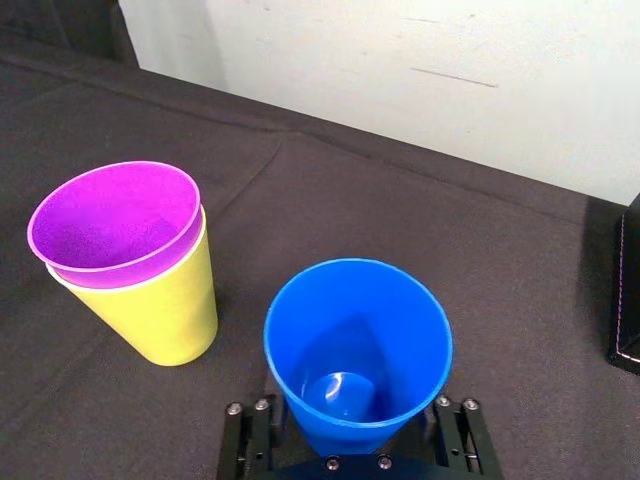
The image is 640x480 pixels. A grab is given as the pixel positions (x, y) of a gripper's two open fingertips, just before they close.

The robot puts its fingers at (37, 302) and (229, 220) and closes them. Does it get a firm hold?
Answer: Yes

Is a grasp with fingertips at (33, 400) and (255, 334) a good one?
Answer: No

